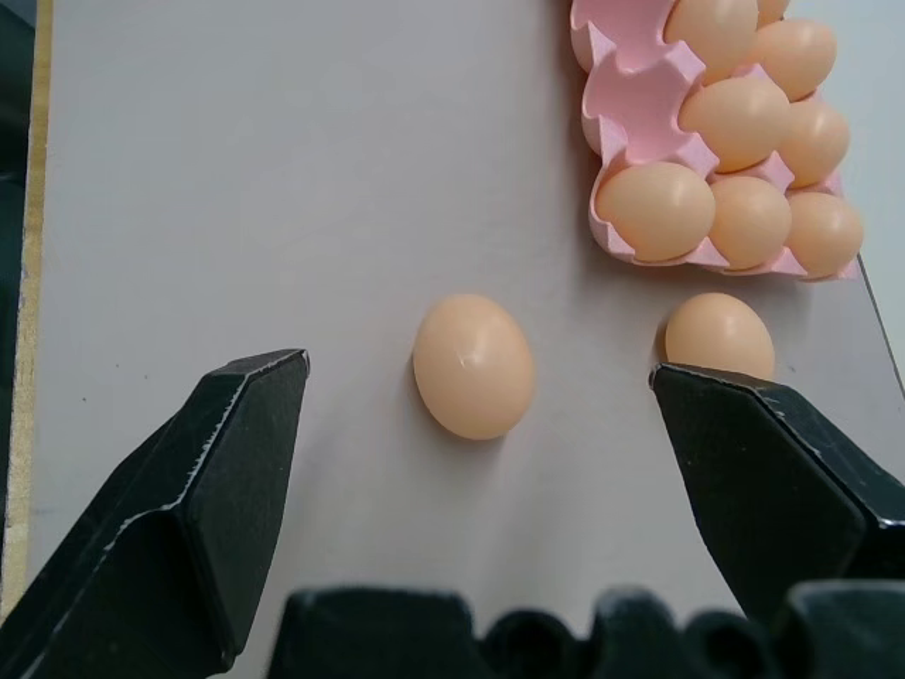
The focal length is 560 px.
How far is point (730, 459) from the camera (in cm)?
7.8
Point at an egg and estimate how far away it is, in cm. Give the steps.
Position in the image: (714, 331)
Edges: (668, 322), (771, 341)
Span in the image = sqrt((771 - 668)^2 + (341 - 322)^2) = 105 px
Actual span: about 3.9 cm
Depth = focal length * actual span / span in the image = 560 * 3.9 / 105 = 20.8 cm
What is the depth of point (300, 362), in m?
0.101
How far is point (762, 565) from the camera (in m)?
0.072
